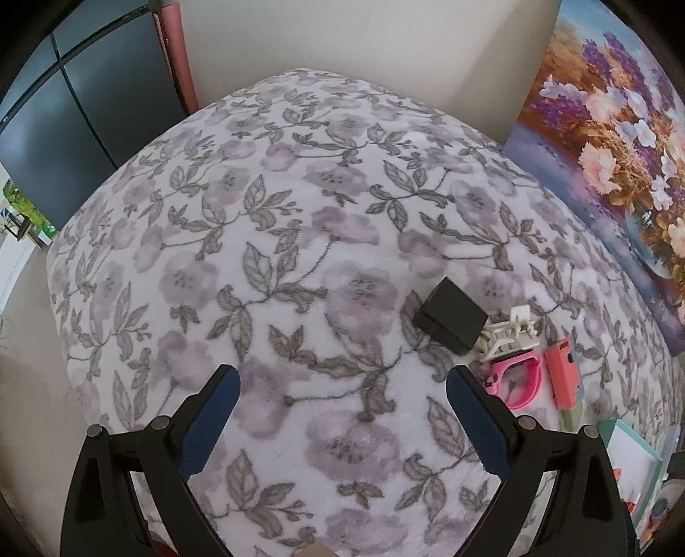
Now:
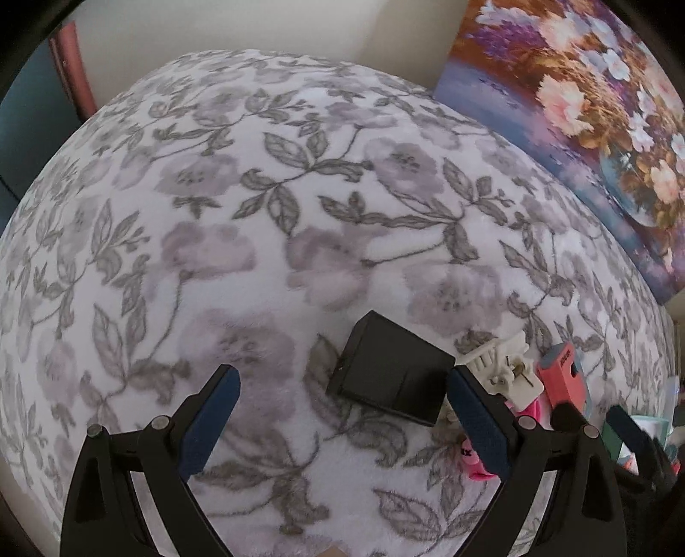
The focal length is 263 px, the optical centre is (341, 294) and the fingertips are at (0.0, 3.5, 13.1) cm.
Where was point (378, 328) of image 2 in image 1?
[450, 285]
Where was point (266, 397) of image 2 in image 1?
[375, 318]
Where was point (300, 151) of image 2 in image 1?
[408, 180]
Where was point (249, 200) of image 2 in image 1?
[376, 204]
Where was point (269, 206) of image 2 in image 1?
[389, 211]
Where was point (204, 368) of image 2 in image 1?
[338, 295]
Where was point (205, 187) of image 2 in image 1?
[344, 188]
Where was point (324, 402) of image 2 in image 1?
[409, 329]
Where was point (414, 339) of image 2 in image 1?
[468, 297]
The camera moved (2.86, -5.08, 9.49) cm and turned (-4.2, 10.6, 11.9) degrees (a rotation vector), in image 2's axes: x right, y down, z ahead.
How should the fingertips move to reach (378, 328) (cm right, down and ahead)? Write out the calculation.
Match in image 1: (450, 285)
Lens distortion: small
With the camera's turn undone = (450, 285) rotated by (4.2, -10.6, -11.9) degrees = (392, 250)
Disparity in y = 250 - 328 = -78 px
Pixels from centre = 250 - 294 = -44 px
Depth = (focal length * move down - pixels from centre * move ahead) / disparity = (263 * (-5.08) - (-44) * 9.49) / (-78) = (-1336.04 - (-417.56)) / (-78) = -918.48 / (-78) = 11.8 cm
Right of the camera = (x - centre x) * depth / focal length = (378 - 341) * 11.8 / 263 = 1.7 cm
Down from the camera = (y - centre y) * depth / focal length = (328 - 294) * 11.8 / 263 = 1.5 cm
Offset = (right, down, depth) - fingertips = (1.7, 1.5, 11.8) - (0.0, 3.5, 13.1) = (1.7, -2.0, -1.3) cm
Would the fingertips close on that exact spot? no
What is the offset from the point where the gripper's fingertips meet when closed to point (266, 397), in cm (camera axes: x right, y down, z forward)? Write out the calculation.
Match in image 1: (375, 318)
Lens distortion: too large to triangulate
Estimated depth: about 12.4 cm
Right of the camera: about -3.9 cm
Down from the camera: about 5.3 cm
Offset = (right, down, depth) - fingertips = (-3.9, 5.3, 12.4) - (0.0, 3.5, 13.1) = (-3.9, 1.8, -0.7) cm
Would the fingertips close on that exact spot? maybe
